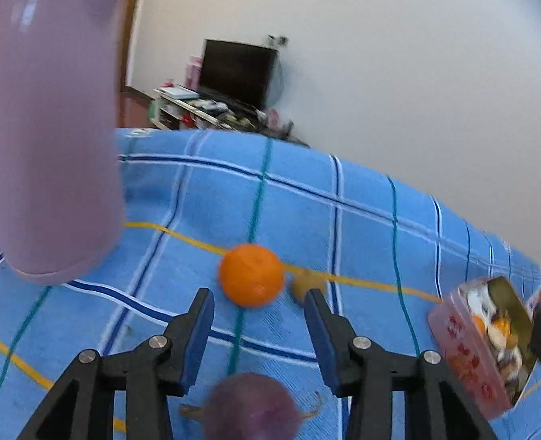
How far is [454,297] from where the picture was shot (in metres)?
0.18

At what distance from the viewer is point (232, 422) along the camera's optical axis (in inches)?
3.06

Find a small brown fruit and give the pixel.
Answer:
(307, 286)

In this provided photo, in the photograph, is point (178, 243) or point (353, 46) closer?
point (178, 243)

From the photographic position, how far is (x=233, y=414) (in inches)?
3.16

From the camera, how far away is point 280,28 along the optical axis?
52.13 inches

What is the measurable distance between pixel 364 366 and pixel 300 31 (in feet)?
5.71

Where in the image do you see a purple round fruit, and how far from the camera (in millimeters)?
[253,418], 78 millimeters

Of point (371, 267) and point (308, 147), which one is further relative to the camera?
point (308, 147)

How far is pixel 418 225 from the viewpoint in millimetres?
264

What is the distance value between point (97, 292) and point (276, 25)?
185.5cm

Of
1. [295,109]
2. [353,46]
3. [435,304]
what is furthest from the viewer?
[295,109]

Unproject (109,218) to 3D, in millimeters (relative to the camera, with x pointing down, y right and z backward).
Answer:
(-2, -125, -164)

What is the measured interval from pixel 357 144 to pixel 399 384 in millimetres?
1407

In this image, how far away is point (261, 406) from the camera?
84 millimetres

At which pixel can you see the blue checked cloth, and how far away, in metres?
(159, 284), 0.161 metres

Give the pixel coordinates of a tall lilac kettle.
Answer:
[42, 123]

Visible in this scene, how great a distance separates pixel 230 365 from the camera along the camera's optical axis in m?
0.13

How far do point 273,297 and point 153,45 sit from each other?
12.004 feet

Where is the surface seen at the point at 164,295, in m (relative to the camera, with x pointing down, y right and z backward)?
(0.052, -0.074, -0.155)

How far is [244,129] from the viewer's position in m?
1.41
